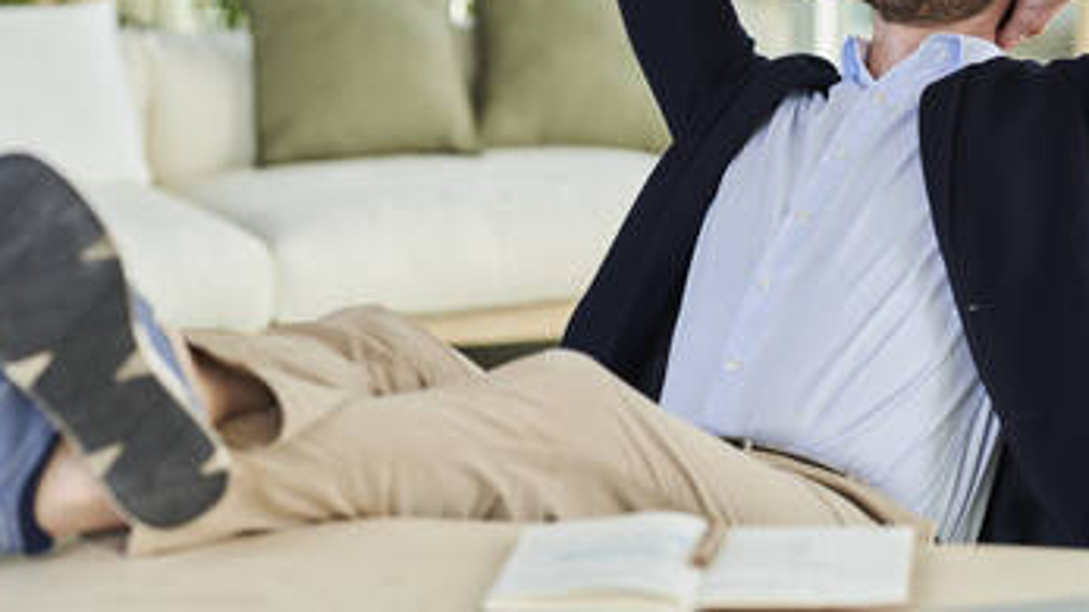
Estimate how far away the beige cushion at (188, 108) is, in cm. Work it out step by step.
Opposite edges: (184, 32), (184, 184)
Real span ≈ 27.2 cm
Span in the image = 184 - 32 = 152 px
Focal length ≈ 3680 px
Depth = focal length · real span / span in the image = 3680 · 27.2 / 152 = 658.5 cm
